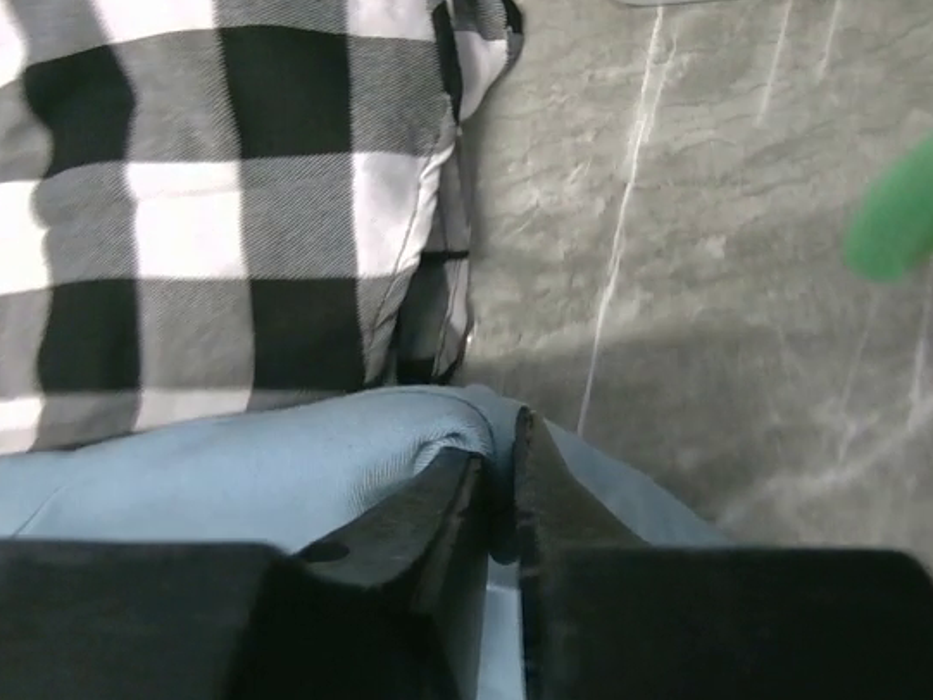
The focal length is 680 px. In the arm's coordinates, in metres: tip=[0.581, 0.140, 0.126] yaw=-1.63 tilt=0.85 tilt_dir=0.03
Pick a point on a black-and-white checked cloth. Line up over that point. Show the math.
Black-and-white checked cloth: at (187, 157)
Going straight down, the gripper lands at: (549, 386)
Offset right in the picture ≈ -0.114 m
Offset up in the picture ≈ 0.077 m
Picture right, in the arm's axes = (cos(yaw), sin(yaw)) = (cos(-1.63), sin(-1.63)) = (-0.059, -0.998)
Picture up, in the arm's axes = (-sin(yaw), cos(yaw)) = (0.998, -0.059)
Move = offset right × picture right + offset up × picture up = -0.114 × (-0.059, -0.998) + 0.077 × (0.998, -0.059) = (0.084, 0.109) m
Target = tip + move = (0.581, 0.140) + (0.084, 0.109) = (0.665, 0.249) m
Distance to move = √(0.084² + 0.109²) = 0.138 m
Lined up to begin with (within 0.02 m)? 0.138 ≥ 0.02, so no
